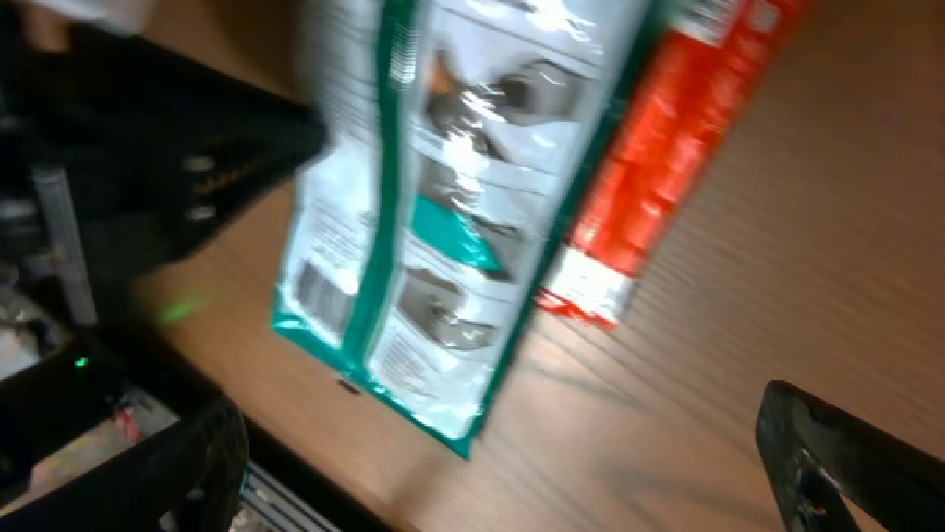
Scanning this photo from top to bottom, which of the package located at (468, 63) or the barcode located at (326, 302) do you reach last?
the barcode
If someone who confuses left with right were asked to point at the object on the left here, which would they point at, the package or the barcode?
the package
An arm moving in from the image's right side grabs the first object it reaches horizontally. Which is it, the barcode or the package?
the package
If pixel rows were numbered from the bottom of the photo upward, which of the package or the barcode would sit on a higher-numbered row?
the package
